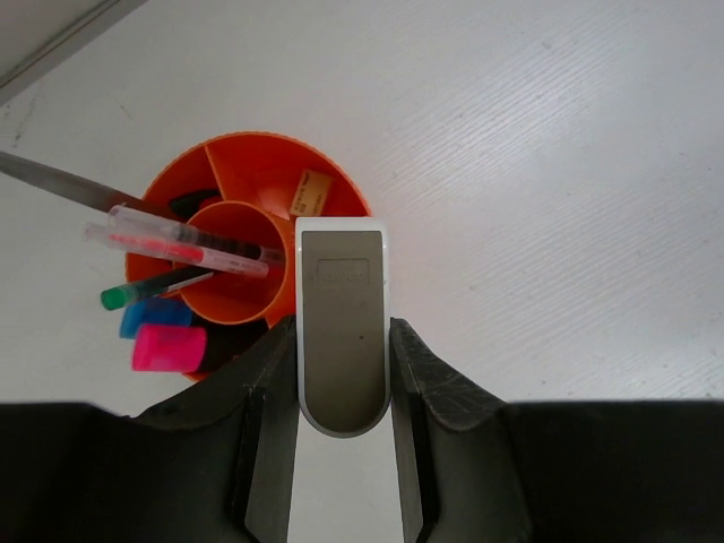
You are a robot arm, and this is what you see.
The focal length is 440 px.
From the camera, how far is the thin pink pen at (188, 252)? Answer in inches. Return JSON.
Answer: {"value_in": 8.2}
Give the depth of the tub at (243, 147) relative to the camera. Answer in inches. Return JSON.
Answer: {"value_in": 10.0}
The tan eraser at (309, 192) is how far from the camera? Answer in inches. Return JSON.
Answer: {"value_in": 11.4}
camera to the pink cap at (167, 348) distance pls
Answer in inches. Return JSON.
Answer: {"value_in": 9.0}
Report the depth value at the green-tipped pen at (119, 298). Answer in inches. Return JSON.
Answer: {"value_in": 7.3}
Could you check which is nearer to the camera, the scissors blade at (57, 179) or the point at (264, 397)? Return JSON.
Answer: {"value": "point at (264, 397)"}
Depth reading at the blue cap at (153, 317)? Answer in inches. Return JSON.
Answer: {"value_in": 9.1}
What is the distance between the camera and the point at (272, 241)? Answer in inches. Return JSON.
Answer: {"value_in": 10.3}
